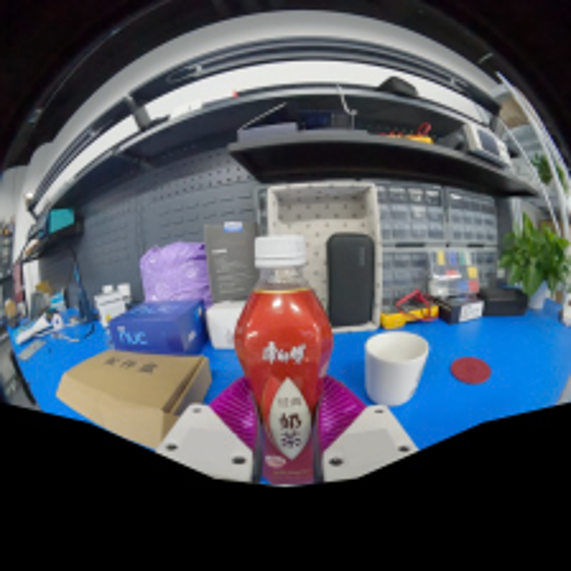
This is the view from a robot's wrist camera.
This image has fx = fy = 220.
From where this photo was taken, how far away is the purple bag at 174,268? Somewhere near 544 mm.
Does the spot at pixel 225,200 or the blue box at 159,327 sit farther from the camera? The more distant is the spot at pixel 225,200.
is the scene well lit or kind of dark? it's well lit, though the fisheye view leaves black areas around the edges.
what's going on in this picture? a gripper with purple fingers is at a red drink bottle with a white cap over a blue workbench, with a white cup, a red disc, boxes and storage drawers around it.
What's the camera depth reading for the spot at pixel 235,200? Depth: 739 mm.
